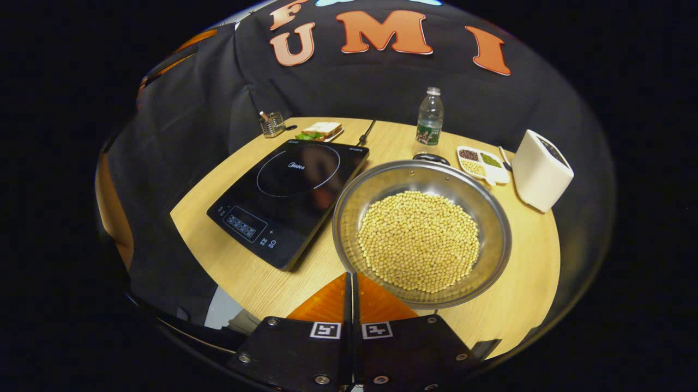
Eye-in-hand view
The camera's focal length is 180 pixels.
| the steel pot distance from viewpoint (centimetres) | 23.3 |
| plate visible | Yes. |
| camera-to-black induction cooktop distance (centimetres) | 26.0 |
